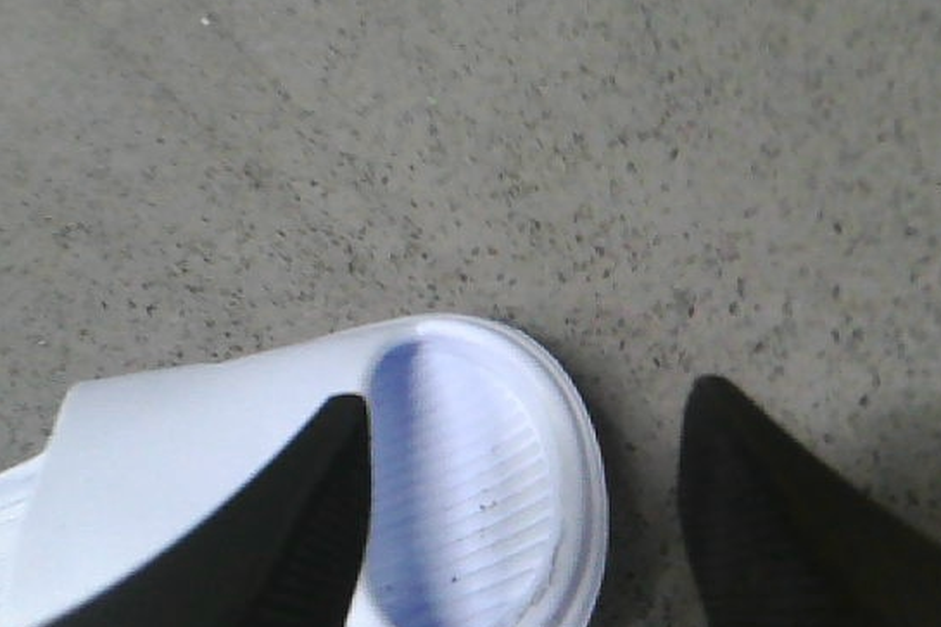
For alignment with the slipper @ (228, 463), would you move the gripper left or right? Left.
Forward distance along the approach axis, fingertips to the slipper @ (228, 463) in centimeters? About 6.2 centimetres.
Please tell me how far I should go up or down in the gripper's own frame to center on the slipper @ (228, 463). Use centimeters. Down 4.8 centimetres.
